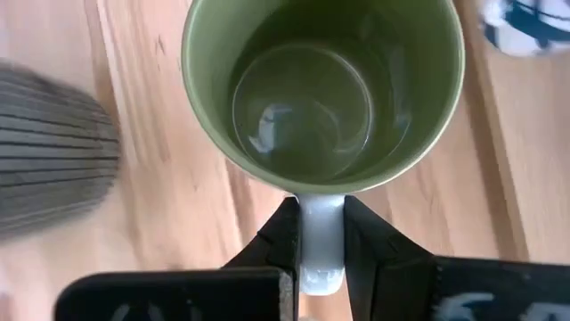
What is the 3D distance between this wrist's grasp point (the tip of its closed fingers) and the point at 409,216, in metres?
0.167

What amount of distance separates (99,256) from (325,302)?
207 millimetres

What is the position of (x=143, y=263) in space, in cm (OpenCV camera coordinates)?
(-13.1, 9.2, 25.8)

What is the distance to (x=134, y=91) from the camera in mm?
259

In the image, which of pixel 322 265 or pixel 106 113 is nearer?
pixel 322 265

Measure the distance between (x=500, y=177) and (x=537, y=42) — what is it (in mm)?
106

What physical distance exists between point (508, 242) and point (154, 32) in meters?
0.357

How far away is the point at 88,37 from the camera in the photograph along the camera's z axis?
26.2cm

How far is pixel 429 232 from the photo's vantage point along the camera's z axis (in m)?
0.245

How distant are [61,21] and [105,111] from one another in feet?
0.308

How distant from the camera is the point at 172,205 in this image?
25.7cm

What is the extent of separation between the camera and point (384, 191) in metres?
0.247

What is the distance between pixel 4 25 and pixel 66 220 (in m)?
0.192

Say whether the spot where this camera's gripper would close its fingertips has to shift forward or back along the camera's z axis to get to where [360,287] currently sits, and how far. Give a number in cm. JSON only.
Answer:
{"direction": "back", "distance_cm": 3.5}

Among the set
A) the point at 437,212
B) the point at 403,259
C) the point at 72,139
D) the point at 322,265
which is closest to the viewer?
the point at 403,259

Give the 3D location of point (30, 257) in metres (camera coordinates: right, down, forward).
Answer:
(-0.239, 0.088, 0.264)

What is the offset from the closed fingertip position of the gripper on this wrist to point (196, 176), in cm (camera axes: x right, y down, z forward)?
(-9.4, -0.5, 14.7)

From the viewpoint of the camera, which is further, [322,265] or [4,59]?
[4,59]

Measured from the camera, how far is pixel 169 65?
10.15 inches

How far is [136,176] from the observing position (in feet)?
0.849

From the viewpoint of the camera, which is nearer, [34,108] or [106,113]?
[34,108]

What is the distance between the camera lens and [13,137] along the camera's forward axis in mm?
160

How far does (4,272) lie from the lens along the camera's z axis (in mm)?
265

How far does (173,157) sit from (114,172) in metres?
0.054

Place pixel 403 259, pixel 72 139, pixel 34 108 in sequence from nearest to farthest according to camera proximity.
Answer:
pixel 403 259, pixel 34 108, pixel 72 139

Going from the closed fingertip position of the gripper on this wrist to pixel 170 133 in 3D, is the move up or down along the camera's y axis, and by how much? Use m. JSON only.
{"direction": "up", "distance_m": 0.043}

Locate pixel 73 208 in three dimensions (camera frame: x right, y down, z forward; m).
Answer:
(-0.168, 0.037, 0.223)
